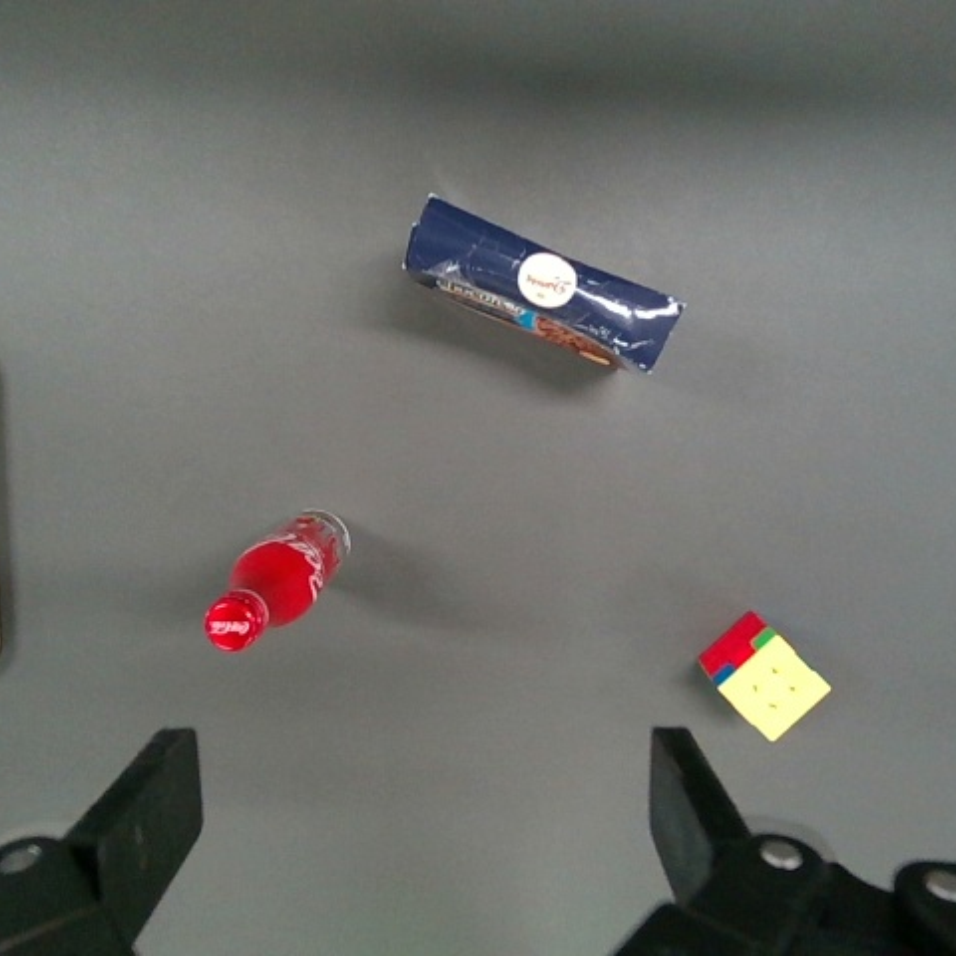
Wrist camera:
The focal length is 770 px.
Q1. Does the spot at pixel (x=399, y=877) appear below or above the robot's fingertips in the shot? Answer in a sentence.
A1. The spot at pixel (x=399, y=877) appears below the robot's fingertips in the shot.

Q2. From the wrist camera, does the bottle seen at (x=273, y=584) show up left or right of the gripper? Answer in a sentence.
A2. The lateral correction needed for the bottle seen at (x=273, y=584) is to the left.

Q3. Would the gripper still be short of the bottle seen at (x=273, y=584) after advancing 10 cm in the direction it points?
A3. Yes.

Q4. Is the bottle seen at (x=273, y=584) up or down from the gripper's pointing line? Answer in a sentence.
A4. To aim directly at the bottle seen at (x=273, y=584), the end effector must shift, in its own frame, down.

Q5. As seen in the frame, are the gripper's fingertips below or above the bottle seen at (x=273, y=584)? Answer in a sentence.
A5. In the frame, the gripper's fingertips are below the bottle seen at (x=273, y=584).

